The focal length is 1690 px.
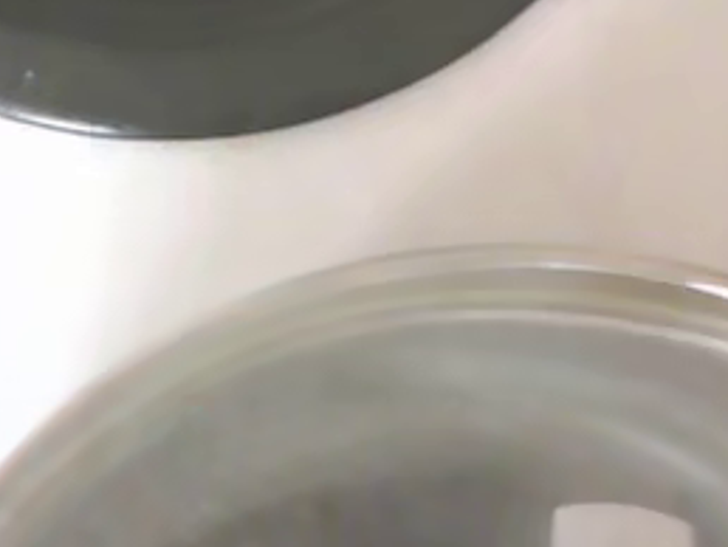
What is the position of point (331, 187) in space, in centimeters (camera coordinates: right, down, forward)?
(-0.6, -1.5, 29.2)

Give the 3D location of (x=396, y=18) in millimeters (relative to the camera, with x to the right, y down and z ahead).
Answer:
(5, -44, 295)

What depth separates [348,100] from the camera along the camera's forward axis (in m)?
0.293

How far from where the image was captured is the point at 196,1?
29.1 centimetres

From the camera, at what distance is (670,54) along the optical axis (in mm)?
301

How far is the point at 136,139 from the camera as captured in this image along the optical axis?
11.39 inches

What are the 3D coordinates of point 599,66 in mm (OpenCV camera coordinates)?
(40, -36, 299)

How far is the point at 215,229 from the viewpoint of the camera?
29.0 centimetres

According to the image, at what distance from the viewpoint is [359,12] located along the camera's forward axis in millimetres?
294

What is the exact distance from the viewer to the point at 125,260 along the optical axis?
0.287 metres

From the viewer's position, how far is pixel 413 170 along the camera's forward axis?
0.294 m

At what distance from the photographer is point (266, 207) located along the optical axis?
0.291 meters
